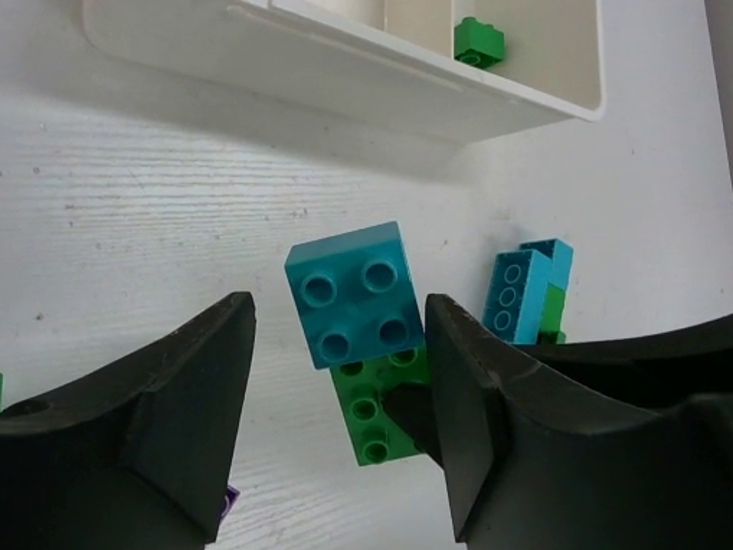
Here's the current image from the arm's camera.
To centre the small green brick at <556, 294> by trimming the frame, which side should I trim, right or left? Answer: Left.
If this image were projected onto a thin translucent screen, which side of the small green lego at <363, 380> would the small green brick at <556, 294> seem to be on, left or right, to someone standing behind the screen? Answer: Left.
